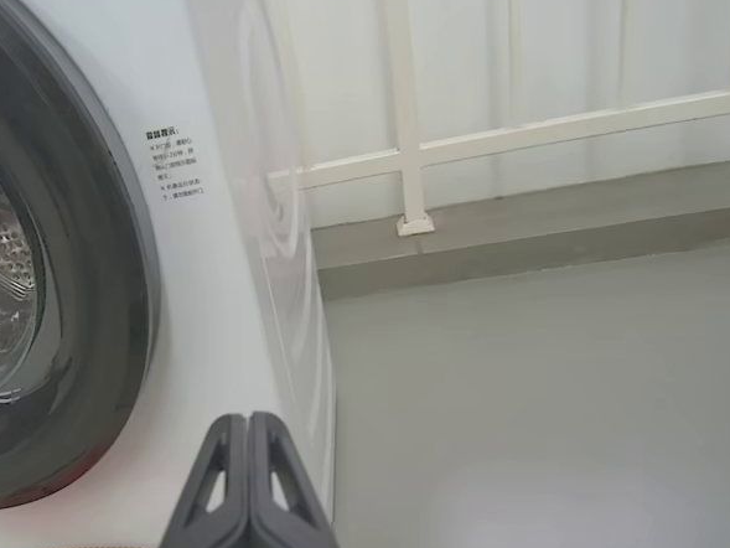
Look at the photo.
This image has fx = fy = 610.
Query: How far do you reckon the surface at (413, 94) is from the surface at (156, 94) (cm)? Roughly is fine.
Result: 95 cm
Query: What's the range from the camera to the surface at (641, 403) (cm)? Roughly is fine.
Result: 87 cm
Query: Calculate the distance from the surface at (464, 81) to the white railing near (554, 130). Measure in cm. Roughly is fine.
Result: 20 cm
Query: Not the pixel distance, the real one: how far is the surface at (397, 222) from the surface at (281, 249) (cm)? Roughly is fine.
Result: 86 cm
